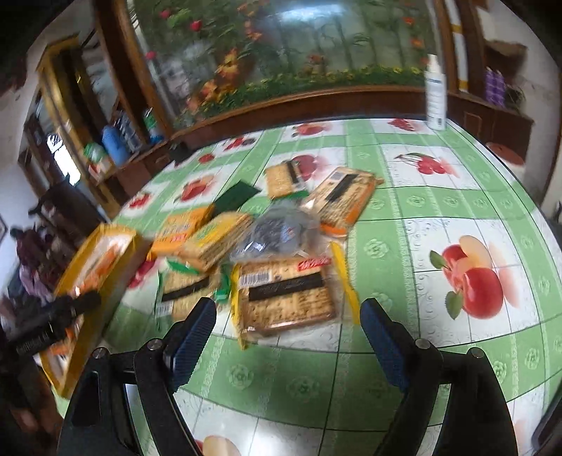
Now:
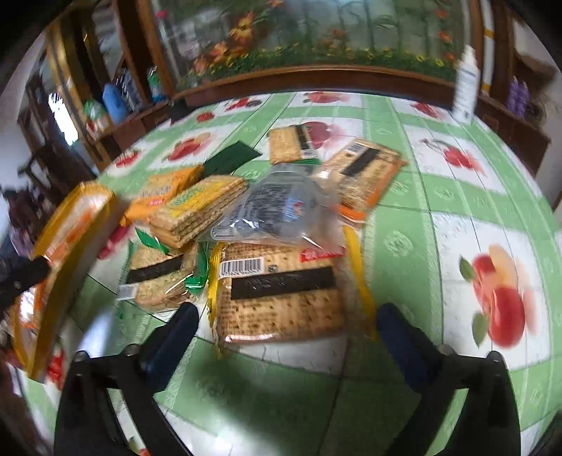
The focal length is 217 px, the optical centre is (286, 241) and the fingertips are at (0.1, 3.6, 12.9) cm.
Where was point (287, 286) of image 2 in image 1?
[289, 289]
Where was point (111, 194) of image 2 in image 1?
[134, 233]
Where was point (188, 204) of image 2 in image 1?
[208, 237]
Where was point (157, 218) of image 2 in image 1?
[184, 250]
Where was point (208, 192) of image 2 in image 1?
[222, 227]
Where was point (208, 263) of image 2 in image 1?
[229, 279]
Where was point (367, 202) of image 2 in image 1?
[347, 220]
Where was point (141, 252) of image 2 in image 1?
[171, 279]
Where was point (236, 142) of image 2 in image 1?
[238, 181]
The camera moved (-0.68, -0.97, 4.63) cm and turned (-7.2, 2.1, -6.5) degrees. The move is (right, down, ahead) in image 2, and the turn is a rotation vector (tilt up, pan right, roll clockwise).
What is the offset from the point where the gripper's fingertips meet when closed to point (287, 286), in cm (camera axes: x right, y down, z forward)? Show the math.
Same point in image 1: (289, 289)
Lens distortion: small
With the camera's turn undone = (289, 289) rotated by (7.2, -2.1, 6.5) degrees = (277, 261)
Shift in y = 261 − 286 = -25 px
Pixels from centre = 261 − 241 = 20 px
Depth = (focal length × move down − pixels from centre × move ahead) ÷ shift = (217 × (-0.97) − 20 × 4.63) ÷ (-25) = (-210.49 − 92.6) ÷ (-25) = -303.09 ÷ (-25) = 12.1 cm
Right of the camera = (x − centre x) × depth ÷ focal length = (287 − 286) × 12.1 ÷ 217 = 0.1 cm
Down from the camera = (y − centre y) × depth ÷ focal length = (286 − 241) × 12.1 ÷ 217 = 2.5 cm
From the fingertips = (right, down, depth) − fingertips = (0.1, 2.5, 12.1) − (0.1, 3.6, 12.9) = (0.0, -1.1, -0.8) cm
Between the fingers? maybe
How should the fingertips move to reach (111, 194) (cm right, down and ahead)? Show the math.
Same point in image 1: (134, 233)
Lens distortion: too large to triangulate
Depth by eye ≈ 19.4 cm
Right of the camera ≈ -21.3 cm
Down from the camera ≈ -5.8 cm
From the fingertips = (right, down, depth) − fingertips = (-21.3, -5.8, 19.4) − (0.1, 3.6, 12.9) = (-21.4, -9.4, 6.5) cm
Between the fingers? no
